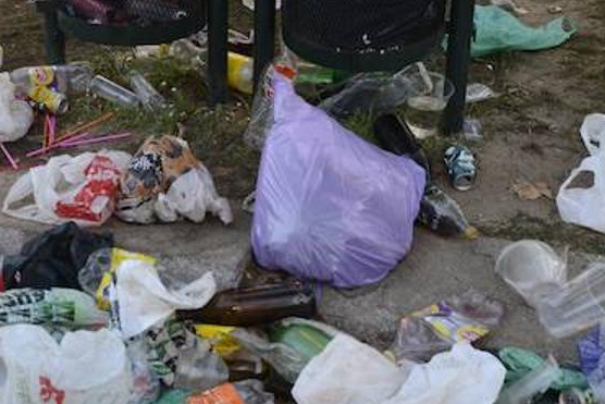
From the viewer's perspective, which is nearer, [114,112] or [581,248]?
[581,248]

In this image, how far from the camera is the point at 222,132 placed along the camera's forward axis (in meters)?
3.36

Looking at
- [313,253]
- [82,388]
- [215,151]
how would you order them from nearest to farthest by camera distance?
1. [82,388]
2. [313,253]
3. [215,151]

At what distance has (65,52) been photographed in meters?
3.85

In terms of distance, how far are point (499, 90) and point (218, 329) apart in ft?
5.36

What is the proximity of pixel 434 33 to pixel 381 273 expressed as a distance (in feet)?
2.73

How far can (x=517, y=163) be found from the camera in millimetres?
3263

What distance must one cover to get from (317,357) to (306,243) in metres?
0.36

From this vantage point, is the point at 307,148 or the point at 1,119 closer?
the point at 307,148

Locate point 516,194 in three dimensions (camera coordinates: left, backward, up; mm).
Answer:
(-626, -3109, 28)

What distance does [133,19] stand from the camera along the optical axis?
328 cm

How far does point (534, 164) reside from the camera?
326cm

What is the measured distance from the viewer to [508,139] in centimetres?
339

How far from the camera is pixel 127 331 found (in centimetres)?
243

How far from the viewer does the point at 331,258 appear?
265 cm

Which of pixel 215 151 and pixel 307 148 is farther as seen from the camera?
pixel 215 151

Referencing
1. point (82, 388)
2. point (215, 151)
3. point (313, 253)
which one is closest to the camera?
point (82, 388)

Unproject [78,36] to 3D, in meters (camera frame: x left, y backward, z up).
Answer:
(0.76, -3.33, 0.56)

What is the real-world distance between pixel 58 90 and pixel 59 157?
0.54 metres

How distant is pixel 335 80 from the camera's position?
3.48 m

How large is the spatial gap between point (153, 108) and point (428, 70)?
3.37 ft

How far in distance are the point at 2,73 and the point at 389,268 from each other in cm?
172

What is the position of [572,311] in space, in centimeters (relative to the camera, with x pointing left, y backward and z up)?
(-65, -261, -26)
